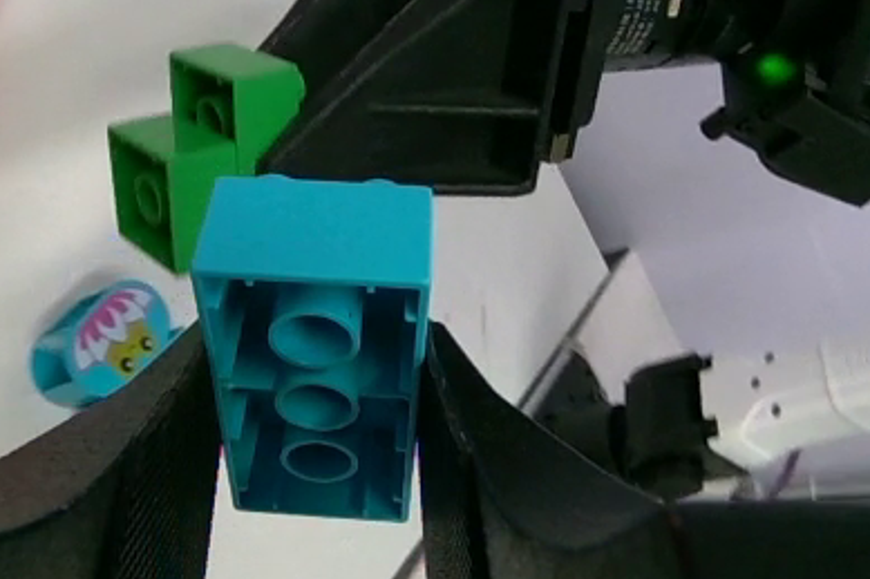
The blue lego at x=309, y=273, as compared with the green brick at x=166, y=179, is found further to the right in the image.
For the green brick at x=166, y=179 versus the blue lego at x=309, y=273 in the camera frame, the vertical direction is up.
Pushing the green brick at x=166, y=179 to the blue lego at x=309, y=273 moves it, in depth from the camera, closer
